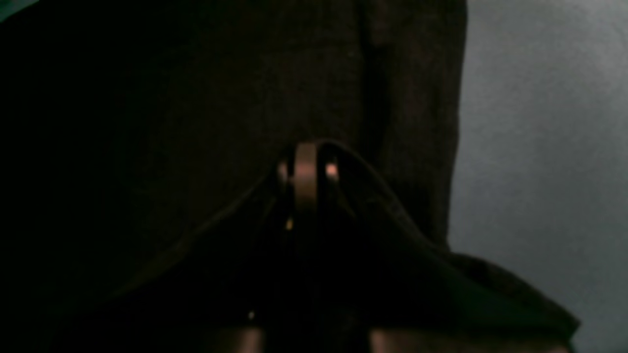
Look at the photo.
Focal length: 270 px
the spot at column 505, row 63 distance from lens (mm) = 175
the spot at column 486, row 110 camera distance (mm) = 169
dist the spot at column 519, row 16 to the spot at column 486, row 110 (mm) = 76
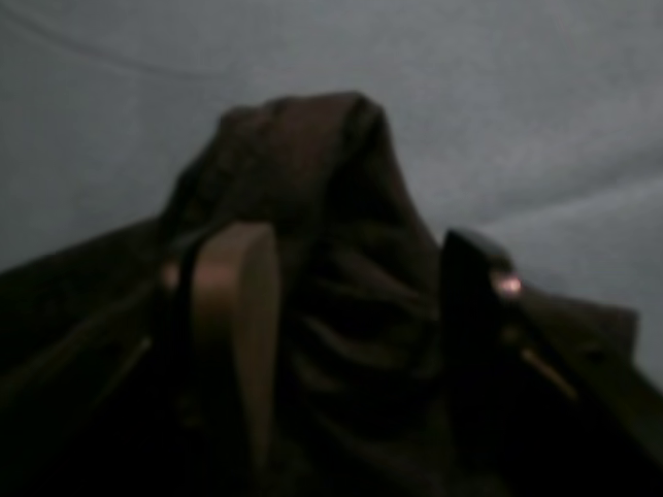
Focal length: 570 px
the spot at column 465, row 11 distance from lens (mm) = 231
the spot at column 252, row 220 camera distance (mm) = 129
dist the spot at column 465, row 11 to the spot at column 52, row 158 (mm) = 167
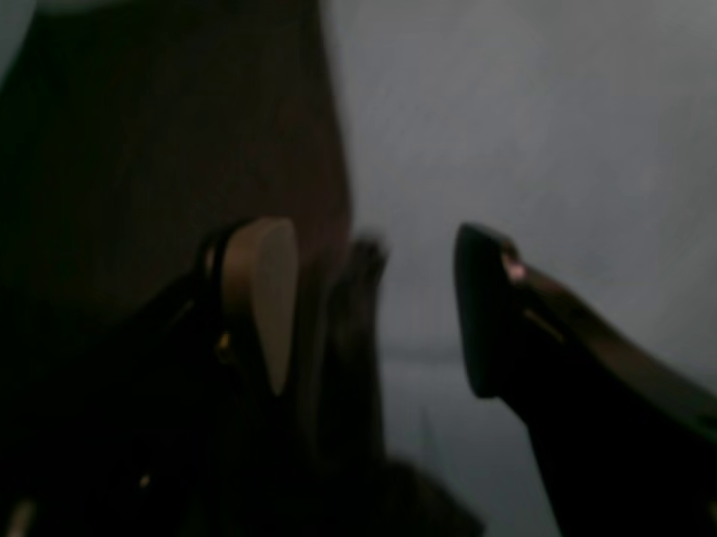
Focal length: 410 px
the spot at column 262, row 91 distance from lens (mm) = 200
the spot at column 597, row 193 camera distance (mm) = 193
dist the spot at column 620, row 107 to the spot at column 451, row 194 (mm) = 94
